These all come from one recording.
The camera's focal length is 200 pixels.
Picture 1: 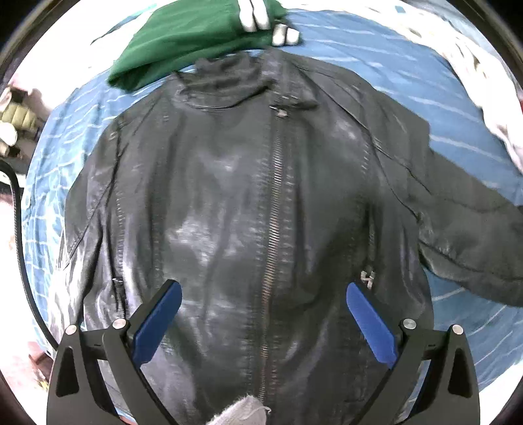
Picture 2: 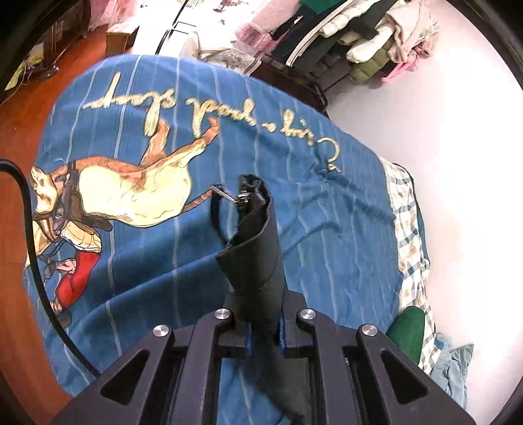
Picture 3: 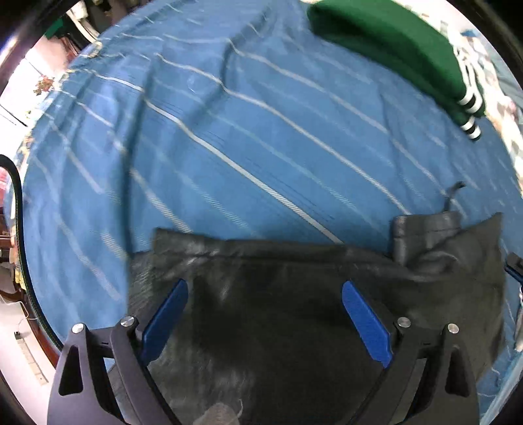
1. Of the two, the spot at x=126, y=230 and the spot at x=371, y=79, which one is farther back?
the spot at x=371, y=79
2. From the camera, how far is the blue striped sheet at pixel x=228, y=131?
188 mm
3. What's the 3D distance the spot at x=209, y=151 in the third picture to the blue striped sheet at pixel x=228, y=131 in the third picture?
28 mm
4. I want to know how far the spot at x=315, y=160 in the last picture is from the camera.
187 mm
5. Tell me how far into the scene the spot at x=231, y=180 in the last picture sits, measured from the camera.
178 mm
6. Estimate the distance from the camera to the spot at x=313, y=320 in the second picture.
70 mm
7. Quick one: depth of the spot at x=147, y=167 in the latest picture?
176 mm
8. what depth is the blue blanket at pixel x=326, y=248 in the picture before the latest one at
365 mm
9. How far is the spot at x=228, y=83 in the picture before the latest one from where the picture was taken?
274 mm
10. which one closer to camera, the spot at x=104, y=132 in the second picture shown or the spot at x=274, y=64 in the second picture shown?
the spot at x=104, y=132 in the second picture shown
